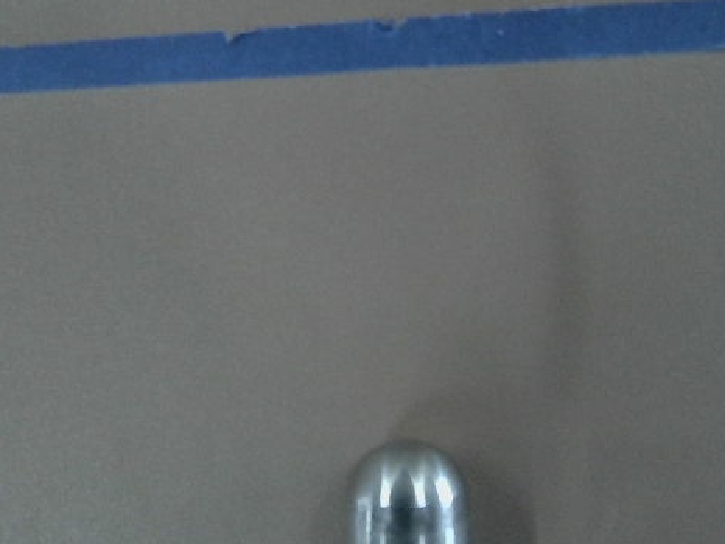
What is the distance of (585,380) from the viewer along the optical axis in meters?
0.148

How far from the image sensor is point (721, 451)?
0.478 feet

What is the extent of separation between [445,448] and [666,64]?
0.088 m

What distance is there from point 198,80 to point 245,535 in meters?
0.099

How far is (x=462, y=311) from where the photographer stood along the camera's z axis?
149mm

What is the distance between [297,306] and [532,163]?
0.185 feet

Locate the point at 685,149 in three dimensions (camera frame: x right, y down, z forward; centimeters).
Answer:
(6.3, -2.4, 14.1)

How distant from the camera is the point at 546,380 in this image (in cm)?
14.9

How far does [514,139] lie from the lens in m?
0.145

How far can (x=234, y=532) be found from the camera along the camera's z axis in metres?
0.159

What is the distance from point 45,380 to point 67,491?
0.087ft

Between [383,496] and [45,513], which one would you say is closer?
[383,496]

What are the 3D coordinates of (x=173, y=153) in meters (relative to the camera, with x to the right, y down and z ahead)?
(-0.040, -0.025, 0.154)

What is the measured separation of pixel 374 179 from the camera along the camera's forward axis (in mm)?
149

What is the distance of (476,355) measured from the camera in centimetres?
15.0

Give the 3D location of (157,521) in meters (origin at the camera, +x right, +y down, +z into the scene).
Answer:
(-0.046, 0.056, 0.162)

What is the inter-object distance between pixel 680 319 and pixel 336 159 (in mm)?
76

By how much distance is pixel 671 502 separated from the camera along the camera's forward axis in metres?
0.148
